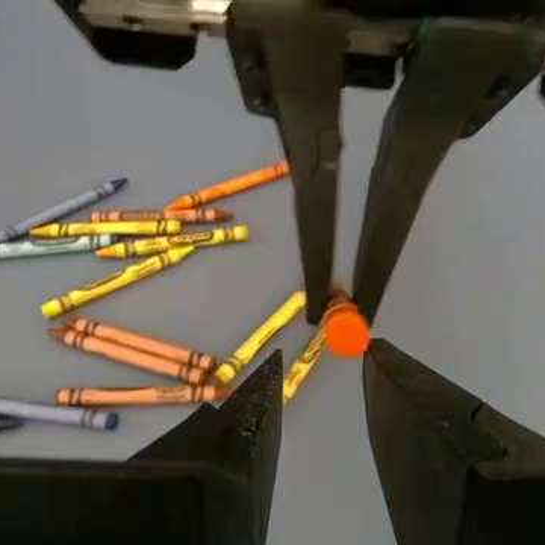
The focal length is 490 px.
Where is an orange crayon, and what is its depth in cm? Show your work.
Position in the image: (94, 345)
Edges: (48, 332), (205, 379)
Span in the image = √((205 - 48)² + (379 - 332)²) = 164 px
True span ≈ 9.0 cm
Depth = focal length × true span / span in the image = 490 × 9.0 / 164 = 26.9 cm
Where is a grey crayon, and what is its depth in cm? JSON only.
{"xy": [106, 188], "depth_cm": 32.3}
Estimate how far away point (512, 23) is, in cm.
12.3
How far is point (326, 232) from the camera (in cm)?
12.8
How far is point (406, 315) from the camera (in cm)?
28.1
